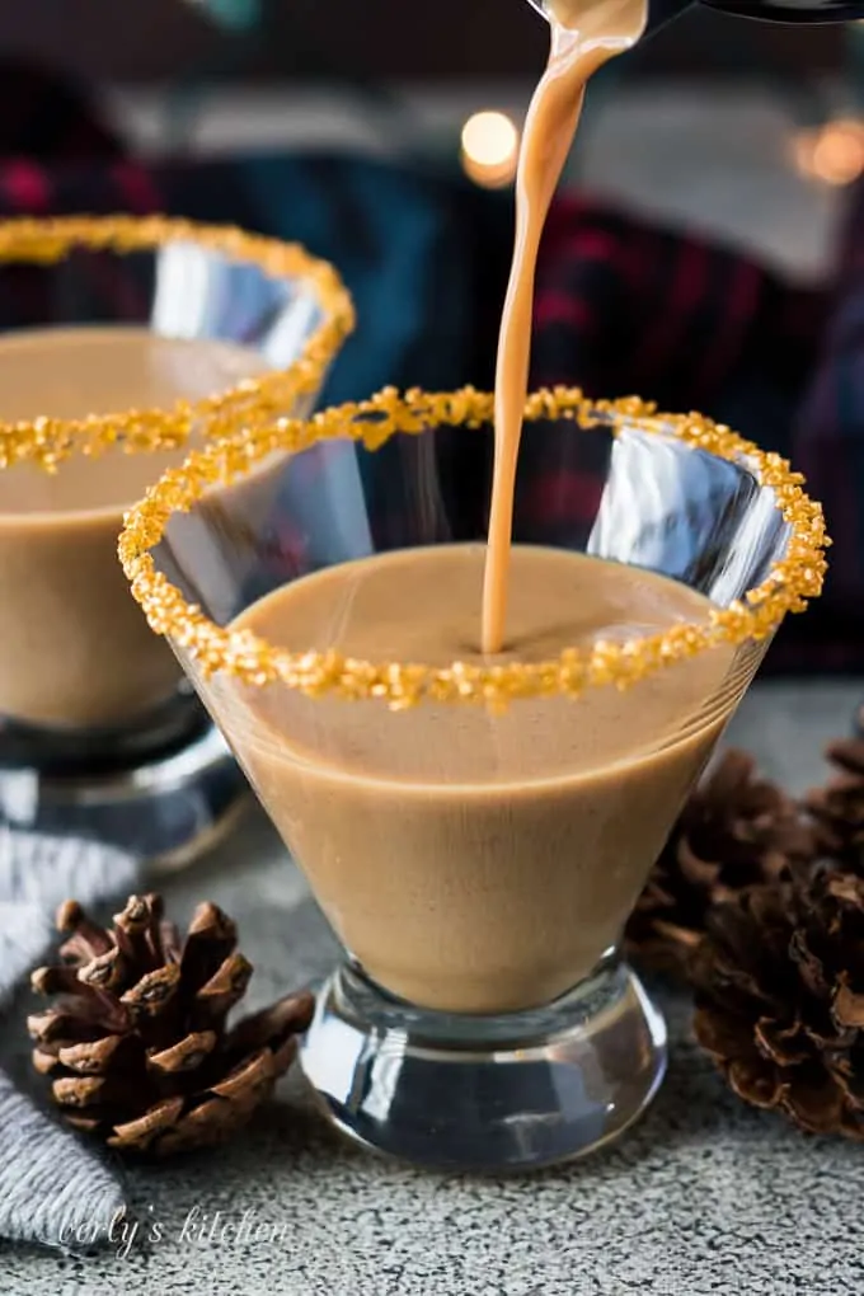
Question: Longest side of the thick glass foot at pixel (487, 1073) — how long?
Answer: 59 millimetres

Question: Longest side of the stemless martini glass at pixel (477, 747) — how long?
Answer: 129 millimetres

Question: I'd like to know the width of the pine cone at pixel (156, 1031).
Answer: 41 millimetres

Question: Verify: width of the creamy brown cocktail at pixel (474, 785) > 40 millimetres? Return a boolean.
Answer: True

